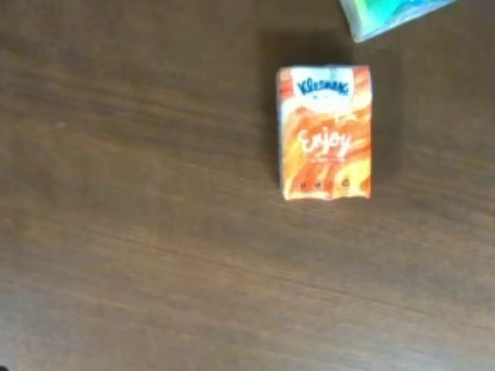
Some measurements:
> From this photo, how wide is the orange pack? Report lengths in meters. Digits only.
0.050
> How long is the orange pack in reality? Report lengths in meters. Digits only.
0.073
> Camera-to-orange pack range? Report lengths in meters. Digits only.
0.308
